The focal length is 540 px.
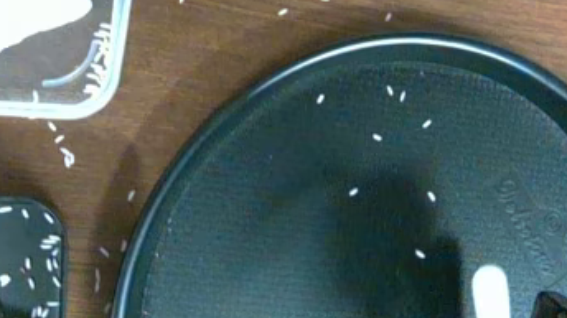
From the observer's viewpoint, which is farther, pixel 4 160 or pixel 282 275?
pixel 282 275

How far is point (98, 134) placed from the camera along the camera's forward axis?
11.95 inches

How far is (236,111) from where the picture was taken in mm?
302

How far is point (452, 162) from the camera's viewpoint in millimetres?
350

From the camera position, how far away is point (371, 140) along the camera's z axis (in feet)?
1.104

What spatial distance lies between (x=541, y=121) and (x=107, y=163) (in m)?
0.281

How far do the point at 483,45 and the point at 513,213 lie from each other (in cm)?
11.5

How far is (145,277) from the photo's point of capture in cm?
30.4

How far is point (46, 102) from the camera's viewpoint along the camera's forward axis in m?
0.295

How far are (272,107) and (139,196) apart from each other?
0.093 meters

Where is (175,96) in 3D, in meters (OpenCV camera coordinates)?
(-0.064, -0.037, 0.313)

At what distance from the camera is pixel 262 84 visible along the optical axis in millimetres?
303

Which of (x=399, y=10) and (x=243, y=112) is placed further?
(x=399, y=10)

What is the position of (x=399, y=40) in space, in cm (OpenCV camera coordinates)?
(7.0, -7.2, 32.1)

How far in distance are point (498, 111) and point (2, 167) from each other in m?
0.306

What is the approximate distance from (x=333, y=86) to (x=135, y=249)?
0.149 metres

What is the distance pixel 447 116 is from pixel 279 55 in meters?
0.116

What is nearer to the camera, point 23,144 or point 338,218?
point 23,144

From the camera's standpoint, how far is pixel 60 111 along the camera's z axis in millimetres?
297

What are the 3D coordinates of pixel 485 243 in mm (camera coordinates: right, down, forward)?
(133, 55, 357)

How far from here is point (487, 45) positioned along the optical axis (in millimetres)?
333
